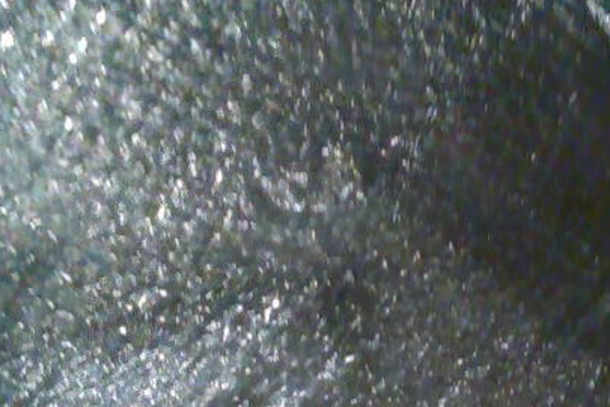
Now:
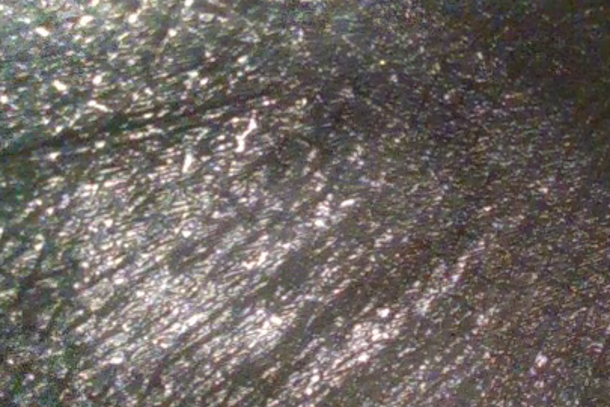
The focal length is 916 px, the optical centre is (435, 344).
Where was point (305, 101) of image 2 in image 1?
[316, 283]
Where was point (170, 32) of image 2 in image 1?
[216, 236]
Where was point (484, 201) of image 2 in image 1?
[457, 356]
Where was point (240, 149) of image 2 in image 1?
[266, 320]
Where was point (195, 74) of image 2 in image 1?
[233, 266]
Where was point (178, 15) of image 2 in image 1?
[222, 224]
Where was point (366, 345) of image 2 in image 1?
out of view
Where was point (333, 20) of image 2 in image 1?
[338, 223]
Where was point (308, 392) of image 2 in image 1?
out of view
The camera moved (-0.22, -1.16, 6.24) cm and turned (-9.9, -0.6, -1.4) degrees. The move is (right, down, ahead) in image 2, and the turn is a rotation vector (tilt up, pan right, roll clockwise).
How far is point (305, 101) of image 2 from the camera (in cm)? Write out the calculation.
Match in image 1: (316, 283)
Lens distortion: small
With the camera's turn undone = (316, 283) rotated by (9.9, 0.6, 1.4) degrees = (326, 118)
Parallax in x = 326 − 305 = 21 px
Pixels from centre = 326 − 435 = -109 px
Depth = (focal length × move right − pixels from centre × move ahead) / parallax = (916 × (-0.22) − (-109) × 6.24) / 21 = (-201.52 − (-680.16)) / 21 = 478.64 / 21 = 22.8 cm
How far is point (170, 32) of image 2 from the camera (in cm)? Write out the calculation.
Match in image 1: (216, 236)
Lens distortion: small
With the camera's turn undone = (216, 236) rotated by (9.9, 0.6, 1.4) degrees = (223, 66)
Parallax in x = 223 − 170 = 53 px
Pixels from centre = 223 − 435 = -212 px
Depth = (focal length × move right − pixels from centre × move ahead) / parallax = (916 × (-0.22) − (-212) × 6.24) / 53 = (-201.52 − (-1322.88)) / 53 = 1121.36 / 53 = 21.2 cm
